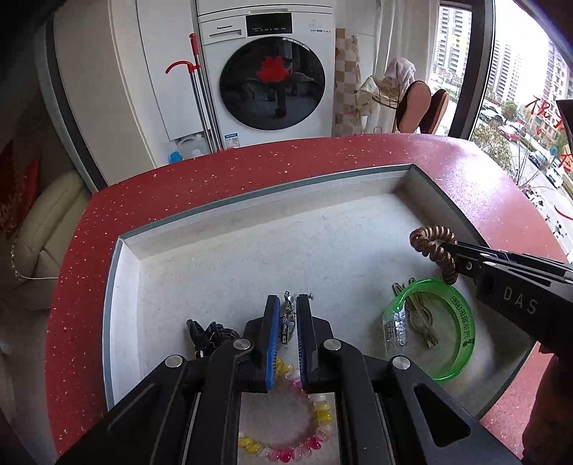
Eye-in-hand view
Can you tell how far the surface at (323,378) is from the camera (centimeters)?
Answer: From where the picture was taken, the surface at (323,378) is about 6.7 centimeters away.
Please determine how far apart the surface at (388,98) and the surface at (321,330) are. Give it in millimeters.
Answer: Going straight from the surface at (388,98) to the surface at (321,330) covers 973 millimeters.
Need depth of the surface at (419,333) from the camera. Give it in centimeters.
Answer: In camera coordinates, the surface at (419,333) has a depth of 12.4 centimeters.
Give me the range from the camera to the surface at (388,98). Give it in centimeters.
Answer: The estimated depth of the surface at (388,98) from the camera is 70.0 centimeters.
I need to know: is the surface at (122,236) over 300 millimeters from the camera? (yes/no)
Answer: No.
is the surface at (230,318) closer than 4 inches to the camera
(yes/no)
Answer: No.
